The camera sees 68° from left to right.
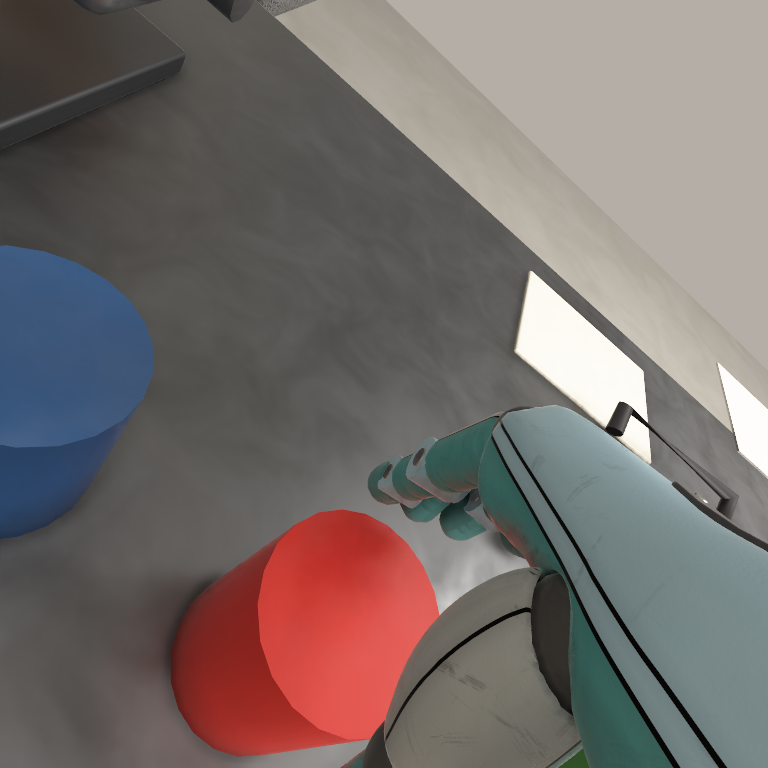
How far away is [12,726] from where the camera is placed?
0.206m

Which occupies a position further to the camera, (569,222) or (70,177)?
(569,222)

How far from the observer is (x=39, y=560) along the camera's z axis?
237 millimetres

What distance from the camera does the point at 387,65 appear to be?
2.763 m

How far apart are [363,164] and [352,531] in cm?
44.4

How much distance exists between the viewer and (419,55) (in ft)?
10.198

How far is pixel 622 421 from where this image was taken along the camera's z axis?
0.500 metres

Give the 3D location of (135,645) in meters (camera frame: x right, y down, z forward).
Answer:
(-0.107, 0.112, 0.241)

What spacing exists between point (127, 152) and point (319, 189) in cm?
16.5

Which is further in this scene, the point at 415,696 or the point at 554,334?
the point at 554,334

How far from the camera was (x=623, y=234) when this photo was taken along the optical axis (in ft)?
12.005

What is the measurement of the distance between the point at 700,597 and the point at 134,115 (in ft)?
1.510

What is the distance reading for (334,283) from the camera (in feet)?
1.461

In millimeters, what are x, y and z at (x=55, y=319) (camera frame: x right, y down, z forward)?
(-116, -23, 198)

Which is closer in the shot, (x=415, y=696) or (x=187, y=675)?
(x=415, y=696)

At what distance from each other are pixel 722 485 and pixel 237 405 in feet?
1.522

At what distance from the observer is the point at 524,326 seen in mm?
582

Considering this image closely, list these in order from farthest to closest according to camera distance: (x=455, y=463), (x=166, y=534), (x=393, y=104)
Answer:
(x=393, y=104) → (x=166, y=534) → (x=455, y=463)

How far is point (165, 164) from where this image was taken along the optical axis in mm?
402

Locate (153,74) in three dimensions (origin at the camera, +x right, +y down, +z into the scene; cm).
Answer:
(-17.4, -23.4, 42.5)

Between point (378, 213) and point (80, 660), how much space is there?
431mm

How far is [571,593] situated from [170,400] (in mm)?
267

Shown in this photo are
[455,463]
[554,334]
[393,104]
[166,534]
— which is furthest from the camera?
[393,104]
